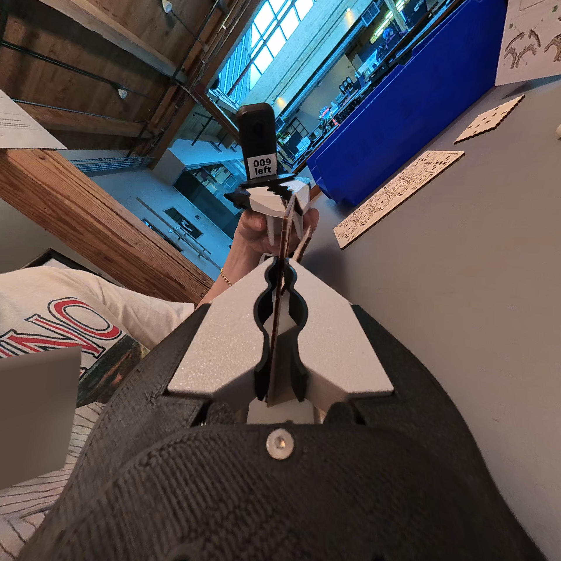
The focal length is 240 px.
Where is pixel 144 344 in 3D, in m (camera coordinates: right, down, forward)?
(-0.240, 0.113, 0.414)

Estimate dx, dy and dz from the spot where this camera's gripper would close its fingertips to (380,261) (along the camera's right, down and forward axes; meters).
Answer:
(0.100, -0.005, 0.084)

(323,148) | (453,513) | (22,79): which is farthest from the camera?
(22,79)

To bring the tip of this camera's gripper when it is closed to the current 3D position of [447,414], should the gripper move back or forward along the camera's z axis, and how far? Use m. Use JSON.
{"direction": "back", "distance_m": 0.094}

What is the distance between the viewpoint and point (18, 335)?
0.883 feet

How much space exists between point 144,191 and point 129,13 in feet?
7.854

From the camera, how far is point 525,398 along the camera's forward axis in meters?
0.095

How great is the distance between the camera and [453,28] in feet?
0.950

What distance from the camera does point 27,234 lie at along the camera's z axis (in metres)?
2.737

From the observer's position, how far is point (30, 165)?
2.421 feet

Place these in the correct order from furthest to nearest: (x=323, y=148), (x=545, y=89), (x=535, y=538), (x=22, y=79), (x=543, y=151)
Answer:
1. (x=22, y=79)
2. (x=323, y=148)
3. (x=545, y=89)
4. (x=543, y=151)
5. (x=535, y=538)

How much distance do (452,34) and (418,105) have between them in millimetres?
74

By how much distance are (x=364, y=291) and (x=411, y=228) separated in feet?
0.268

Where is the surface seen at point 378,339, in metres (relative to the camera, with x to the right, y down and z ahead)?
(0.033, 0.020, 0.079)

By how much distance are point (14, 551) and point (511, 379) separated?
1.164 feet

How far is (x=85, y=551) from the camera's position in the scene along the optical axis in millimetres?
37

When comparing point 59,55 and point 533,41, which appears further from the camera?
point 59,55

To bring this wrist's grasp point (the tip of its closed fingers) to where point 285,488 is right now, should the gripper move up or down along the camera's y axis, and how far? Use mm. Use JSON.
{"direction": "down", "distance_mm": 53}

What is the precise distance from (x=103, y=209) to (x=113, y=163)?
4.173m

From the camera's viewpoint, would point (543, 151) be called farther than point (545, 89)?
No

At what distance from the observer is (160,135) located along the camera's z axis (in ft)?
15.615

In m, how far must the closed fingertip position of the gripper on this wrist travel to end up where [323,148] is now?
0.486

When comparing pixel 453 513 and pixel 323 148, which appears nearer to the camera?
pixel 453 513

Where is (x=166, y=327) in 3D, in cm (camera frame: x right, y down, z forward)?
(-21.4, 8.9, 44.0)

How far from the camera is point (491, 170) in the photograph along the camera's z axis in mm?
207

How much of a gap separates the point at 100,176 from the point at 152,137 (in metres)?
1.492

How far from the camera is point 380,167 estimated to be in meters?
0.370
